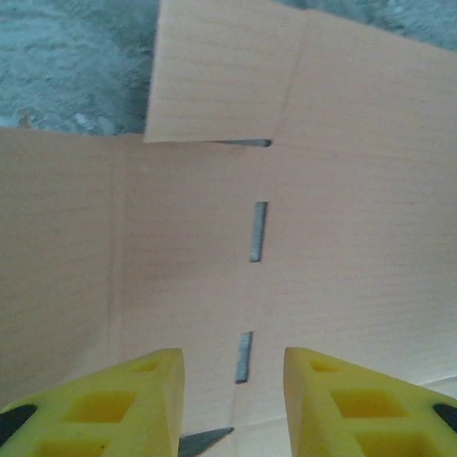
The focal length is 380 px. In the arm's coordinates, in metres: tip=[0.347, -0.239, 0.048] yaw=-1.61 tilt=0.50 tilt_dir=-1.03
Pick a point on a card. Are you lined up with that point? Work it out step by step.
Card: at (347, 190)
Where the gripper would land: (192, 321)
Error right in the image ≈ 0.058 m
Error up in the image ≈ 0.040 m
Image right, in the arm's axes = (cos(yaw), sin(yaw)) = (cos(-1.61), sin(-1.61)) = (-0.039, -0.999)
Image up, in the arm's axes = (-sin(yaw), cos(yaw)) = (0.999, -0.039)
Move = error right × image right + error up × image up = 0.058 × (-0.039, -0.999) + 0.040 × (0.999, -0.039) = (0.038, -0.060) m
Target = tip + move = (0.347, -0.239) + (0.038, -0.060) = (0.385, -0.299) m
Distance to move = √(0.038² + (-0.060)²) = 0.071 m
Lined up (within 0.02 m)? 0.071 ≥ 0.02, so no
